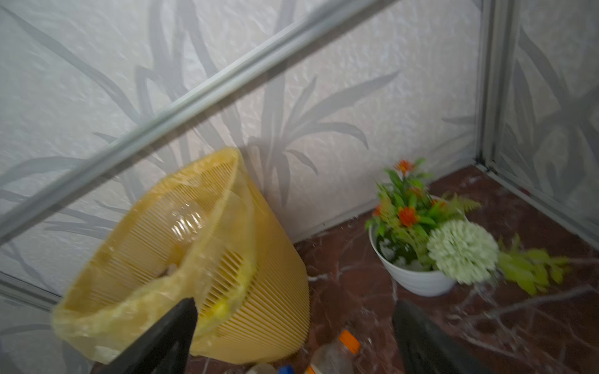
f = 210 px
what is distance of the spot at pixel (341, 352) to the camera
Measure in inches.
The depth of the spot at pixel (341, 352) is 12.4 in.

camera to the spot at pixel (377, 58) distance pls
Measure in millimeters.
The spot at pixel (377, 58) sits 372 mm from the camera.

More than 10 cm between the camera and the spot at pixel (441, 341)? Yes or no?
No.

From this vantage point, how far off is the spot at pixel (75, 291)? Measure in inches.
The distance from the camera to the spot at pixel (75, 291) is 10.8 in.

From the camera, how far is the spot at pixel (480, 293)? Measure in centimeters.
From the lens, the spot at pixel (480, 293) is about 32.0 cm away.

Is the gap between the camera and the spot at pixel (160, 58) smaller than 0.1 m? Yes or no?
No.

